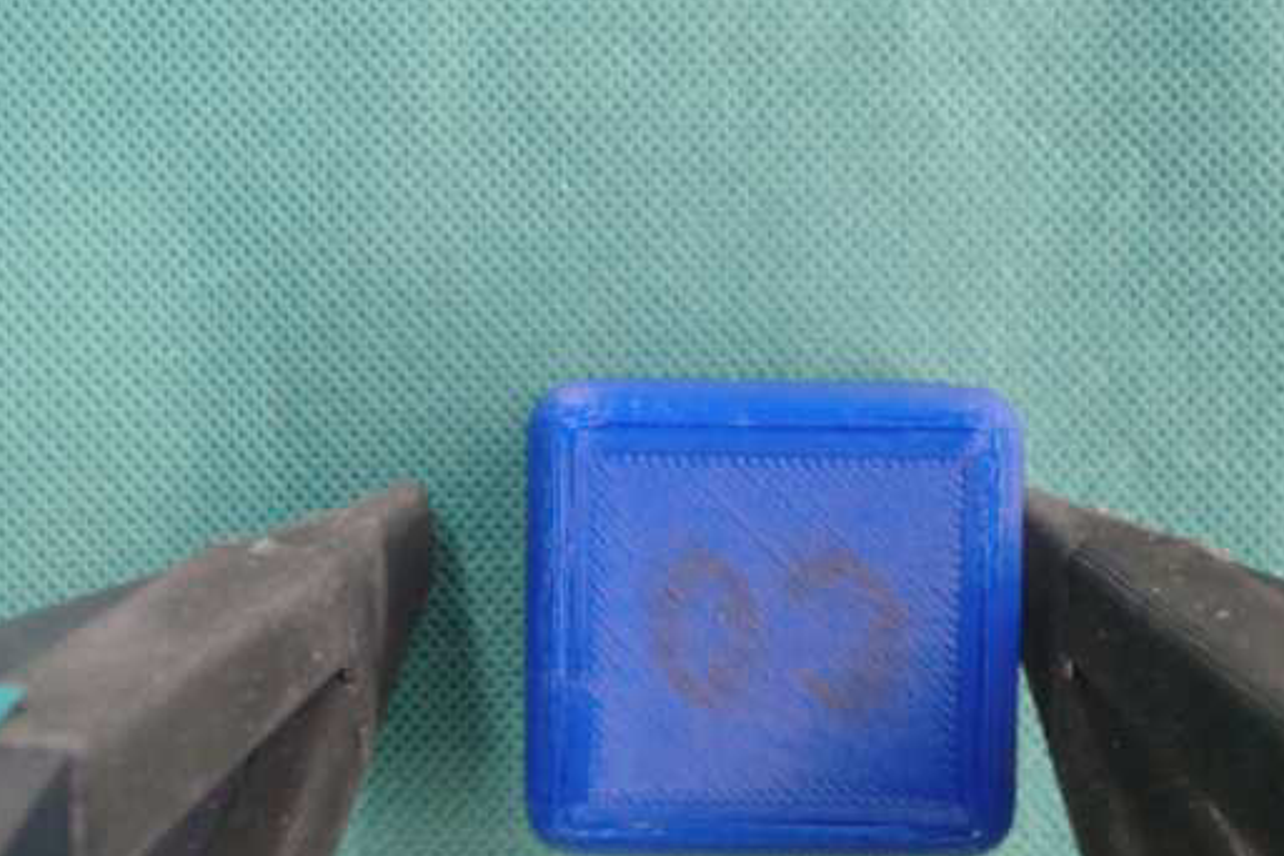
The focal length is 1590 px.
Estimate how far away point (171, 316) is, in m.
0.170
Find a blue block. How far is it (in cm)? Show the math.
Location: (772, 654)
Opposite edges: (528, 615), (1016, 618)
Size in the image = sqrt((1016 - 528)^2 + (618 - 615)^2) = 488 px
Actual size: about 4.2 cm
Depth = focal length * actual size / size in the image = 1590 * 4.2 / 488 = 13.7 cm
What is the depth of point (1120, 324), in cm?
17.1
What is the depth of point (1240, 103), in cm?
17.0
